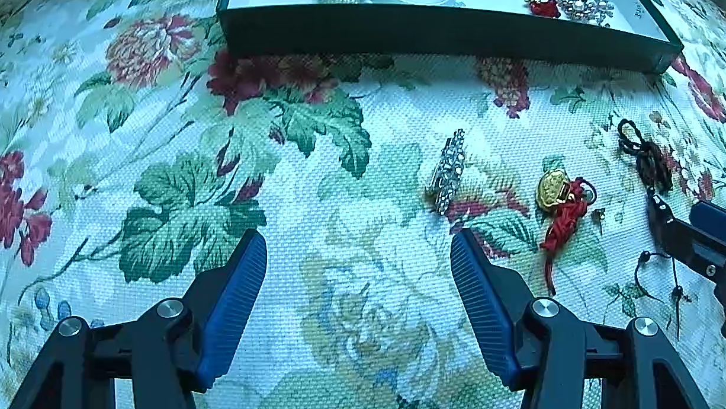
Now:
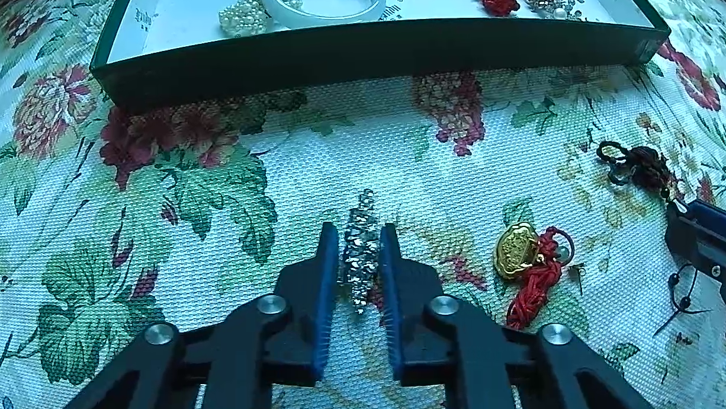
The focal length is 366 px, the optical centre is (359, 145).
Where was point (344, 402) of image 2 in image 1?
[418, 295]
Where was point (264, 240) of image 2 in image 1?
[361, 160]
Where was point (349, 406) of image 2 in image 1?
[421, 299]
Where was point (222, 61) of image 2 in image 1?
[335, 21]
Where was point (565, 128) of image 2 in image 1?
[591, 111]
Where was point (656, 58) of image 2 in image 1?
[671, 71]
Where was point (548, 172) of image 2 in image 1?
[577, 141]
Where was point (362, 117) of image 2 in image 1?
[437, 80]
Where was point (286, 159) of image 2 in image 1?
[379, 103]
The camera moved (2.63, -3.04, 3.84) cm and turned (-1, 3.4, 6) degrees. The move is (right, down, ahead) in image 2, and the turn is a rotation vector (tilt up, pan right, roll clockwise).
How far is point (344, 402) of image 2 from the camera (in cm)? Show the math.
Match in image 1: (418, 295)
Lens distortion: too large to triangulate
Depth ≈ 9.9 cm
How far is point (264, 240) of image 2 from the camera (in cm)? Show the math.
Match in image 1: (361, 160)
Lens distortion: small
Without the rotation = (361, 160) rotated by (1, -3.4, -6) degrees = (341, 154)
Disparity in y = 154 - 240 = -86 px
Pixels from centre = 154 - 145 = 9 px
Depth = (focal length · move down - pixels from centre · move ahead) / disparity = (366 · (-3.04) - 9 · 3.84) / (-86) = (-1112.64 - 34.56) / (-86) = -1147.2 / (-86) = 13.3 cm
